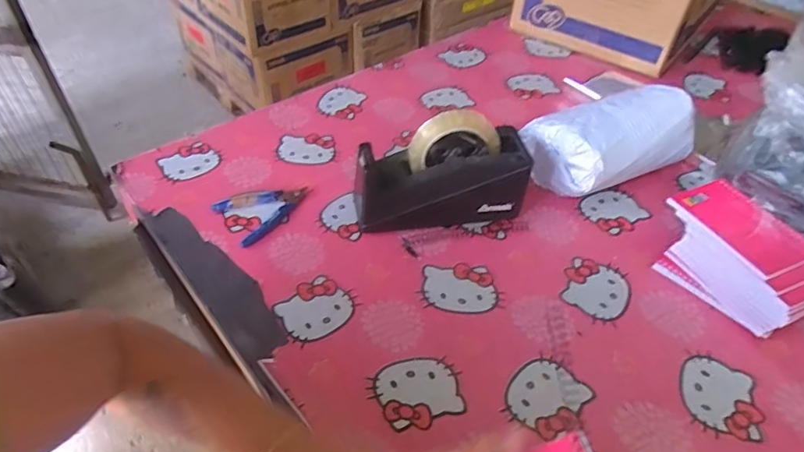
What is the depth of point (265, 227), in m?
0.663
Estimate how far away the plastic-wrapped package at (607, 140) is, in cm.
69.1
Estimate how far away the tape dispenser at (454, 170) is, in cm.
63.2
